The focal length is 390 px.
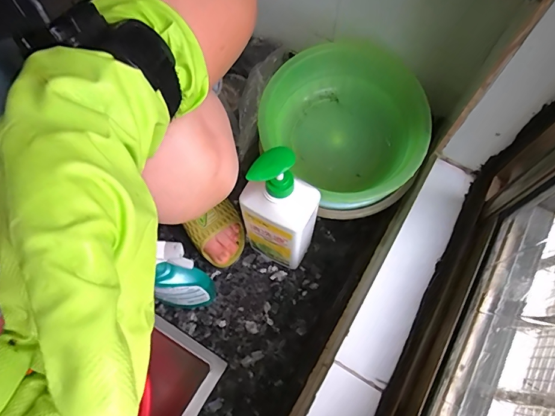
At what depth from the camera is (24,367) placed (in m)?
0.179

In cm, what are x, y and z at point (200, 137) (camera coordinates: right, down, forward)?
(-5.8, -5.4, 29.5)

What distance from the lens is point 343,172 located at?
66.3 centimetres

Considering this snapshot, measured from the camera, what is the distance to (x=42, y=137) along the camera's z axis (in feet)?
0.465

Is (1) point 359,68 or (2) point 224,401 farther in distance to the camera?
(1) point 359,68

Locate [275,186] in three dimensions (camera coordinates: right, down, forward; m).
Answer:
(-0.003, -0.025, 0.461)

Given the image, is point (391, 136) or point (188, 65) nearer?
point (188, 65)

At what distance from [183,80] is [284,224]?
0.965 feet

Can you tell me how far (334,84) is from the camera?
0.695 meters

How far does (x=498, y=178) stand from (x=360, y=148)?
8.60 inches

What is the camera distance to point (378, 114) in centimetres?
66.4

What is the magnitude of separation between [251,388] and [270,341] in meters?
0.076

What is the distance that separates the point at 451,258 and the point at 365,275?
140mm

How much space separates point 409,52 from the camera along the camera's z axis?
75.4cm

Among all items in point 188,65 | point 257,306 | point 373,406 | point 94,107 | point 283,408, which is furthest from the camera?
point 257,306

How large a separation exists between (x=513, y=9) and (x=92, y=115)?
1.597 feet

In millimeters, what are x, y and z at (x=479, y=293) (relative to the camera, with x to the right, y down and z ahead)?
(234, 98, 446)

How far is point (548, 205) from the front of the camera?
0.578m

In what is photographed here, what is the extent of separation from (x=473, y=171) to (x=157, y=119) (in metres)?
0.540

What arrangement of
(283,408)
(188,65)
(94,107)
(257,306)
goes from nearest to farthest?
1. (94,107)
2. (188,65)
3. (283,408)
4. (257,306)

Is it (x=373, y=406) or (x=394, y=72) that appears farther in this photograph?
(x=394, y=72)

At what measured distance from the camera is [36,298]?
0.389ft

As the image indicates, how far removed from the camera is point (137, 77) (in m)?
0.187
